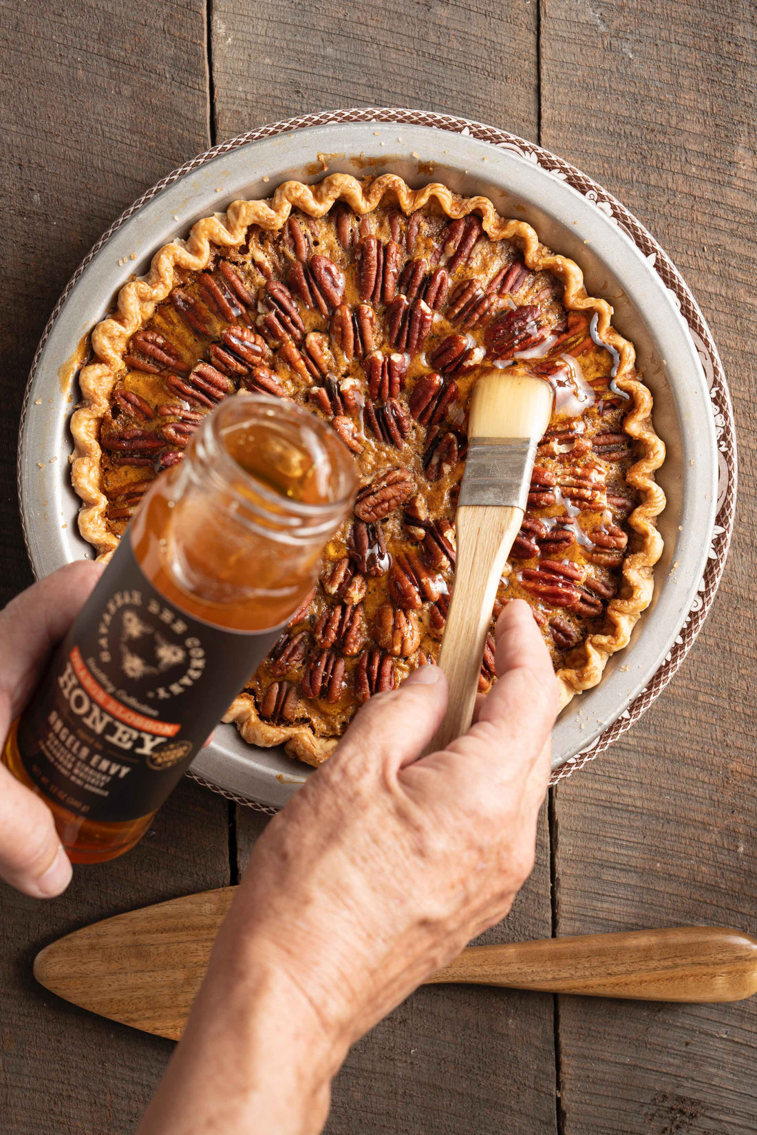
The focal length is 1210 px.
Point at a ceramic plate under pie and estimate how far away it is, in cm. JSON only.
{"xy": [407, 408], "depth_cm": 46.8}
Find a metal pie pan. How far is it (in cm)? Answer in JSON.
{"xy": [569, 234], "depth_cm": 47.3}
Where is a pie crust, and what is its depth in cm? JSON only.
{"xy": [494, 333], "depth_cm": 47.3}
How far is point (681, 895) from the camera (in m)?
0.50
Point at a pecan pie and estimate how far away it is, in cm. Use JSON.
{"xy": [400, 410], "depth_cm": 46.6}
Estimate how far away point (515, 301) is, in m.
0.48
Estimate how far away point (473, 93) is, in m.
0.51
